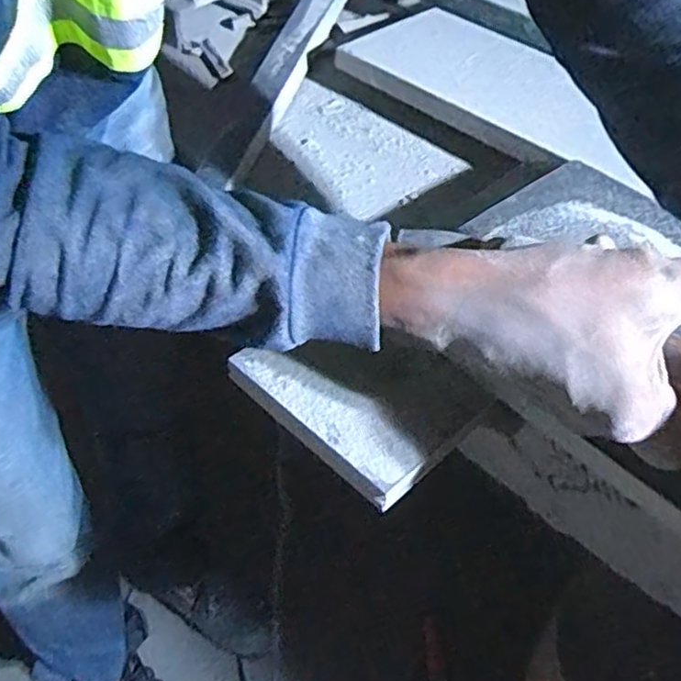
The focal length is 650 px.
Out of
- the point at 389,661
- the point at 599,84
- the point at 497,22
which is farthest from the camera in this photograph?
the point at 389,661

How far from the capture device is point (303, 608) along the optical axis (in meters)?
1.04

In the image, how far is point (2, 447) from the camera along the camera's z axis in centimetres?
51.1

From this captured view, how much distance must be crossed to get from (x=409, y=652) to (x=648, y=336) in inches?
34.84

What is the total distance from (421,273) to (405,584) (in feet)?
2.98

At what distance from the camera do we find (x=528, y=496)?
0.48 m

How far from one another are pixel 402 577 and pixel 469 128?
0.77 metres

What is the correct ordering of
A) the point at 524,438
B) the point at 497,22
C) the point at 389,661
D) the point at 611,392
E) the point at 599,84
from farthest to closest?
the point at 389,661 → the point at 497,22 → the point at 524,438 → the point at 599,84 → the point at 611,392

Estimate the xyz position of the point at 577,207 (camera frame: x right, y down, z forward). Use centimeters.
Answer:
(16.0, -8.9, 46.6)

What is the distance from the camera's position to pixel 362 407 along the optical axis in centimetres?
36.3

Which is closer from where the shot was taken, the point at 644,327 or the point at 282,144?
the point at 644,327

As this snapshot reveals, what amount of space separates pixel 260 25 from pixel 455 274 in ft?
2.03

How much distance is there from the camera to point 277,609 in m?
1.03

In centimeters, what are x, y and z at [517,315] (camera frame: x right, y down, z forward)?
(6.9, -0.9, 26.6)

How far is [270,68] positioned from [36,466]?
16.81 inches

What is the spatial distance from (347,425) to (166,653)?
0.77m

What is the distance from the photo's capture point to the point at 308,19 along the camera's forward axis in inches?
27.91

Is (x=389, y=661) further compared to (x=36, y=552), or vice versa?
(x=389, y=661)

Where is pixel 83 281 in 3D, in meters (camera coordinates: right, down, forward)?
(-0.115, -0.026, 0.286)

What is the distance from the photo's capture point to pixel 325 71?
704mm

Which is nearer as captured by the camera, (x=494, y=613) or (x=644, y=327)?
(x=644, y=327)

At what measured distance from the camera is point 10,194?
287 millimetres

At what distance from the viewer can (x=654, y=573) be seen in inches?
16.90
